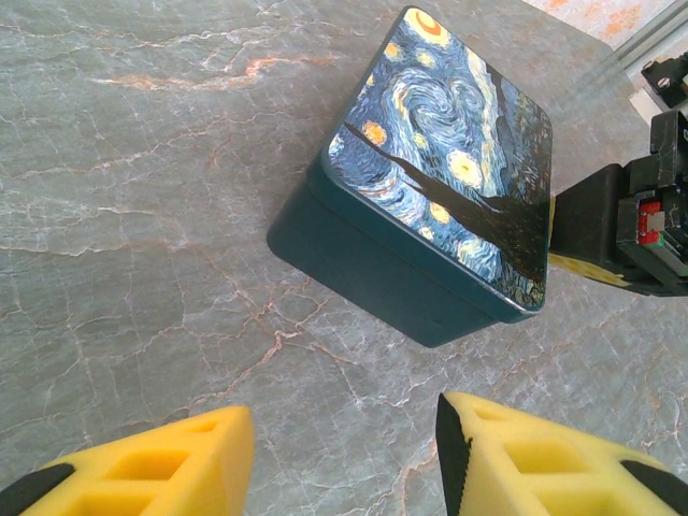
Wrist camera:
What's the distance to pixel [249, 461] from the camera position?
9.2 centimetres
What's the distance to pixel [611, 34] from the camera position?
68.8 centimetres
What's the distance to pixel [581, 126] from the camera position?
50.3 centimetres
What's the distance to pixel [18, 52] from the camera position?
21.0 centimetres
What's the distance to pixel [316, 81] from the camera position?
30.8 centimetres
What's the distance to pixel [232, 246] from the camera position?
22.0 centimetres
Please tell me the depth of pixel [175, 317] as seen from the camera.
19.2 centimetres
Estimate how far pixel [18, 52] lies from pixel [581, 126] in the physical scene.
54.1 centimetres
